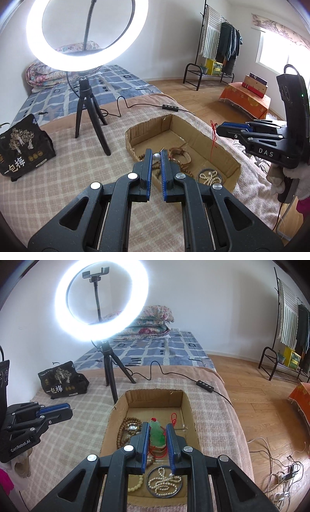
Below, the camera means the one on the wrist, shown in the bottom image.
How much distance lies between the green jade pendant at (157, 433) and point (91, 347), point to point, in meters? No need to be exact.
about 1.21 meters
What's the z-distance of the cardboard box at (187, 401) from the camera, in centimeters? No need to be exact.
about 28 centimeters
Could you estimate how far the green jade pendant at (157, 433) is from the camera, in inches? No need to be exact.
about 5 inches
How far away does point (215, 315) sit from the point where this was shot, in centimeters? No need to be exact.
about 115 centimeters
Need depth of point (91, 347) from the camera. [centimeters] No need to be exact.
about 100 centimeters
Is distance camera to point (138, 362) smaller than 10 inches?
no
